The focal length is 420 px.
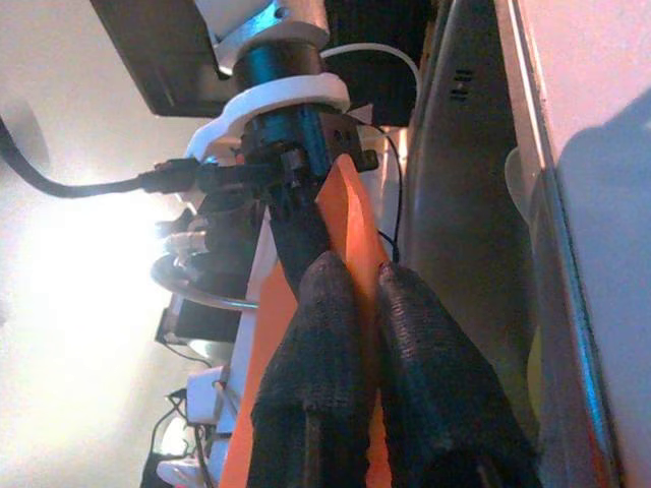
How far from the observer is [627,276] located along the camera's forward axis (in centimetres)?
12.1

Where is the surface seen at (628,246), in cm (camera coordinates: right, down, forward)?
(9.0, 0.0, 12.3)

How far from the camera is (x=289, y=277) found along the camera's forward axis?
0.582ft

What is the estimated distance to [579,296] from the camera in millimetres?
141

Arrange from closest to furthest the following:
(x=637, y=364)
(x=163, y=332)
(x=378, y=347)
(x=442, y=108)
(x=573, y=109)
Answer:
(x=378, y=347) → (x=637, y=364) → (x=573, y=109) → (x=442, y=108) → (x=163, y=332)

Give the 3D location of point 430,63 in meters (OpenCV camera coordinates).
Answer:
(0.125, -0.223, 0.503)

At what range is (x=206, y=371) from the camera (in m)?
0.606

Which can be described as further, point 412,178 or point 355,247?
point 412,178

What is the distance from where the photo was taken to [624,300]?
120 millimetres

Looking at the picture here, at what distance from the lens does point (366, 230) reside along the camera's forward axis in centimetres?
10.6

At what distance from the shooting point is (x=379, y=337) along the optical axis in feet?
0.258

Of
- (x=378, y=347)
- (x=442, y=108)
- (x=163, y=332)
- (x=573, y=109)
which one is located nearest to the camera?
(x=378, y=347)

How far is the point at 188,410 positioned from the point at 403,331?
0.598m

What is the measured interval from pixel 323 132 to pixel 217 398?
505 mm

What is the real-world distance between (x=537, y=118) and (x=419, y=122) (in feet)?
1.347

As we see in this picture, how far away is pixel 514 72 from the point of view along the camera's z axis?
0.215 meters

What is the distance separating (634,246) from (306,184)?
0.378 feet

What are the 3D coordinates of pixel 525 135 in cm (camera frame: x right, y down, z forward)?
(9.5, -5.3, 19.8)

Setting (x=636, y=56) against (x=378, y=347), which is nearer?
(x=378, y=347)

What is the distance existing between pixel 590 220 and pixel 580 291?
2.5 cm

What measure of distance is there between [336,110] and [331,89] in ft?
0.038

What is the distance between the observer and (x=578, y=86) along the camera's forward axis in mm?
160

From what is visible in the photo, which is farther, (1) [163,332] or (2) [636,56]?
(1) [163,332]
